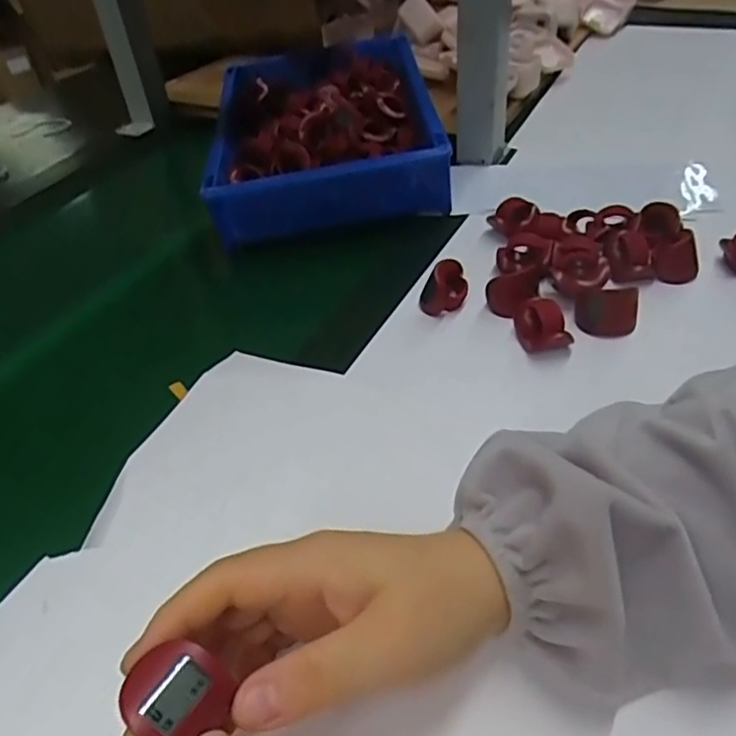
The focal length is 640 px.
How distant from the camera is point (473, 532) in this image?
260 mm

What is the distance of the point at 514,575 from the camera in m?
0.247

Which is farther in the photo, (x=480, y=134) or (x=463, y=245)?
(x=480, y=134)

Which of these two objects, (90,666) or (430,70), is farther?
(430,70)

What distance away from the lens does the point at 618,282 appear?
46.6 cm

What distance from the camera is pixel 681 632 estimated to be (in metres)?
0.246

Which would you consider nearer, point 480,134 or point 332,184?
point 332,184

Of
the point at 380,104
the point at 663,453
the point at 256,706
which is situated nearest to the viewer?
the point at 256,706

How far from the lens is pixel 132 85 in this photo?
0.804 m

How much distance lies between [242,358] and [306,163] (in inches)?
8.57

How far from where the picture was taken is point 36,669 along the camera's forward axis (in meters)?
0.543

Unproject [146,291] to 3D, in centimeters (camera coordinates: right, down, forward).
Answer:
(-37.8, -13.0, 108.2)

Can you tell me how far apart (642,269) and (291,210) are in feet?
0.954

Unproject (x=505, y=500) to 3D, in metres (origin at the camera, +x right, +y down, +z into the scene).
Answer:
(0.057, 0.055, 0.266)

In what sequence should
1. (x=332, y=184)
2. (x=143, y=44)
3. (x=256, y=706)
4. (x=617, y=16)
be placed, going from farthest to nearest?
(x=617, y=16), (x=143, y=44), (x=332, y=184), (x=256, y=706)

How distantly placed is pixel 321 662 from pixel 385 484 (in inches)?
9.28

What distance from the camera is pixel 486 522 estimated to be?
262mm

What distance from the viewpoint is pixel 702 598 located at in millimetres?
246

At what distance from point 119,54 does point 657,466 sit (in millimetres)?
797

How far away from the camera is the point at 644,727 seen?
9.82 inches

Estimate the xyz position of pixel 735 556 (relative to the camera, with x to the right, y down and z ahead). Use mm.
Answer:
(143, 73, 247)

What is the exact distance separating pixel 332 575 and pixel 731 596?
0.506 ft

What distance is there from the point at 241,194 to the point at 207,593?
0.390 m
